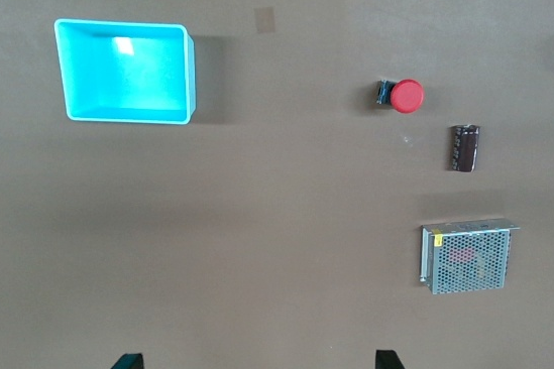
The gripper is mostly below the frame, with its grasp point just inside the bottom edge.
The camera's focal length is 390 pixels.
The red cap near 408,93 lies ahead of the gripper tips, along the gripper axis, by 307 millimetres.
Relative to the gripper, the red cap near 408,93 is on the right.
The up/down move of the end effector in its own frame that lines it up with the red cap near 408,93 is 176 millimetres up.
